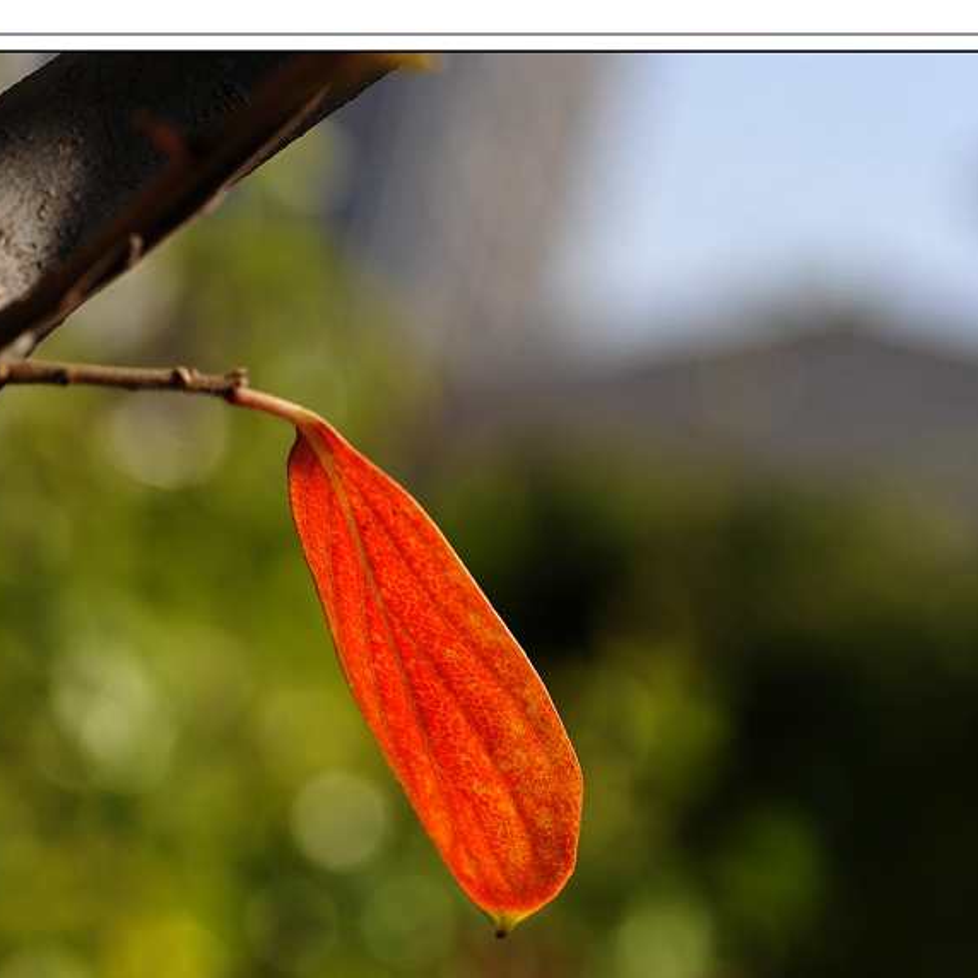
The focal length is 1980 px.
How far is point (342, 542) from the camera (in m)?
0.231
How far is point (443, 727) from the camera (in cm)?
22.8
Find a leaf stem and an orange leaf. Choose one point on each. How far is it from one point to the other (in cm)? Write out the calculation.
Leaf stem: at (149, 380), depth ~ 19.2 cm
Orange leaf: at (436, 679), depth ~ 22.8 cm
Gap in the image plane ~ 4.3 cm
Depth gap = 22.8 - 19.2 = 3.6 cm
Distance = sqrt(gap in the image plane**2 + depth gap**2) = sqrt(4.3**2 + 3.6**2) = 5.6 cm
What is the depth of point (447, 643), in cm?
22.6
